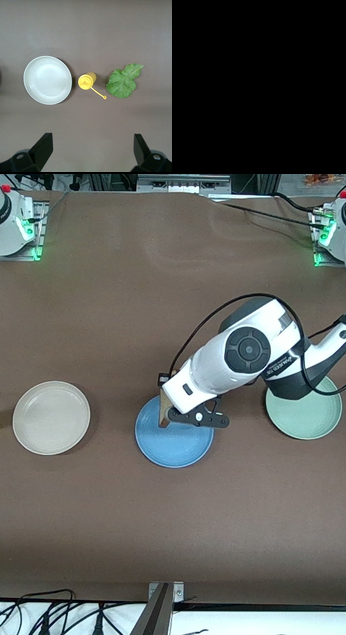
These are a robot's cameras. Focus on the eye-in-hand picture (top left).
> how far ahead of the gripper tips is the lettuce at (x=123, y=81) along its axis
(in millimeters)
409
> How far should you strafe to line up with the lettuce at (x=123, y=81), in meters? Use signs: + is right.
0.096
